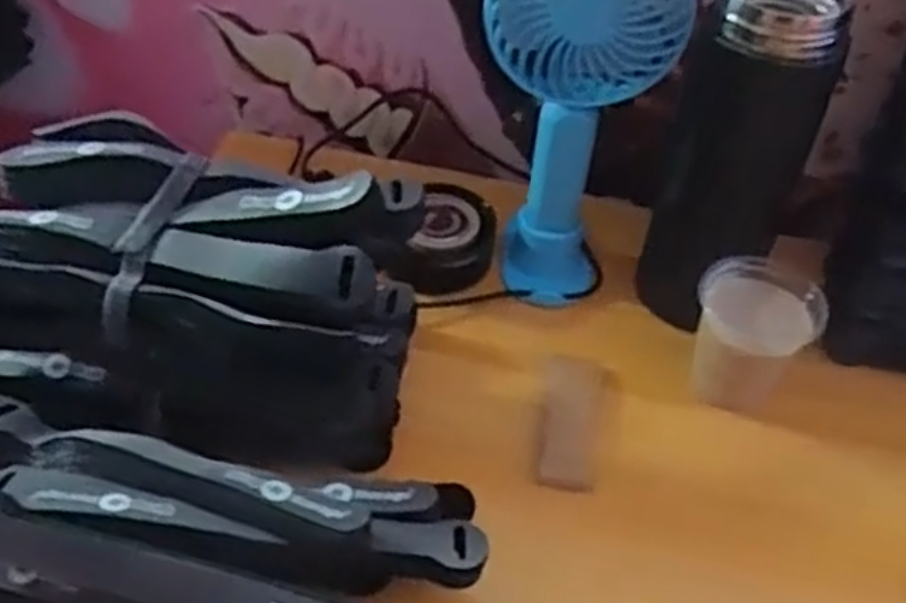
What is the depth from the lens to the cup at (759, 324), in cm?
55.0
